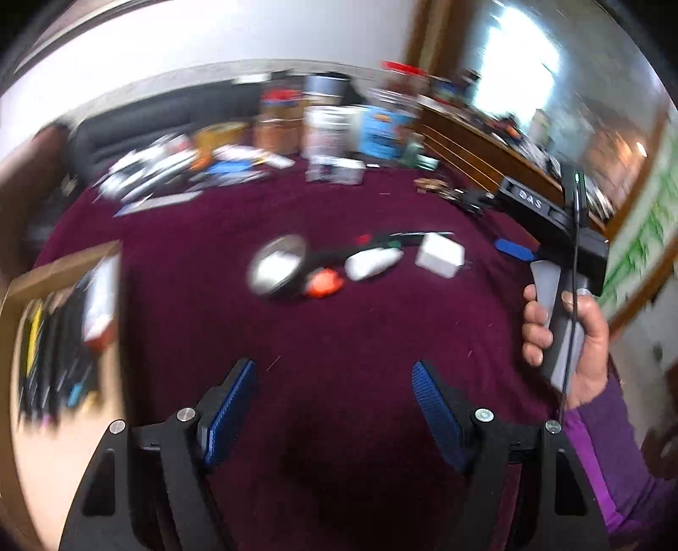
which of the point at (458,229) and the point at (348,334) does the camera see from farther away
The point at (458,229)

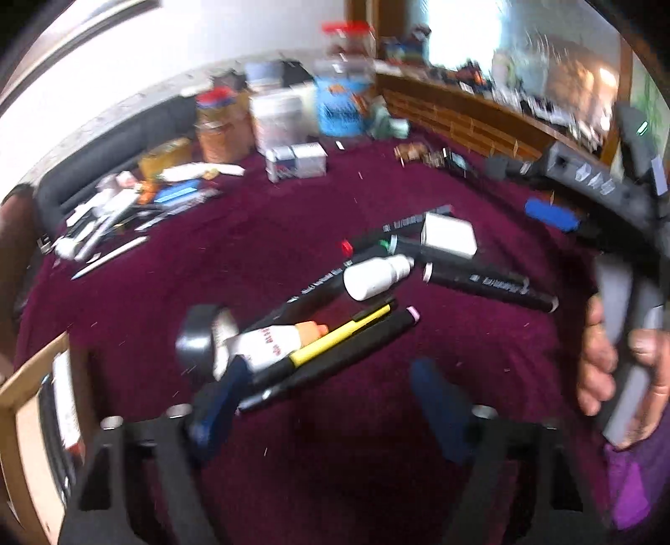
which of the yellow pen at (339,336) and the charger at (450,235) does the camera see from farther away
The charger

